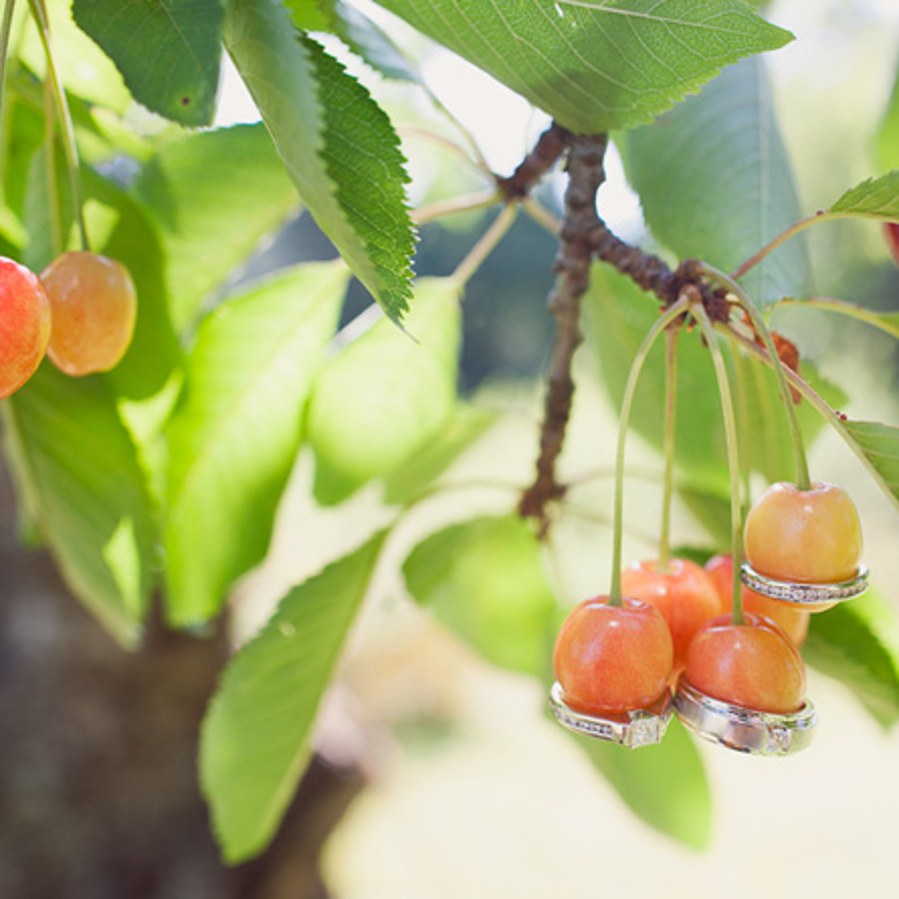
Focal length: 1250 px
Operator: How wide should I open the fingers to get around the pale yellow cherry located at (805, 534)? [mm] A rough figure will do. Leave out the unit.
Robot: 16
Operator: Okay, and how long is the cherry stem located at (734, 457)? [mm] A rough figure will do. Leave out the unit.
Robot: 48
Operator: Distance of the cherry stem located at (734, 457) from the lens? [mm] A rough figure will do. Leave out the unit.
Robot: 177
